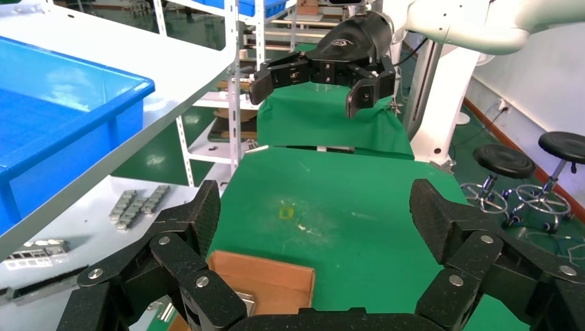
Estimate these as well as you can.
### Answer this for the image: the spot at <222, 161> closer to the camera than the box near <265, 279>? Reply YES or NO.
NO

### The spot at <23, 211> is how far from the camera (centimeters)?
around 24.1 centimeters

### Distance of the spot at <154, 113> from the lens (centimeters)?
around 43.3 centimeters

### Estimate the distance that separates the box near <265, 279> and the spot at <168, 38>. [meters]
around 0.560 meters

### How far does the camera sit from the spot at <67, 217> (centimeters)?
around 79.0 centimeters

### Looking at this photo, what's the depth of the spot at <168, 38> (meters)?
around 0.672 meters

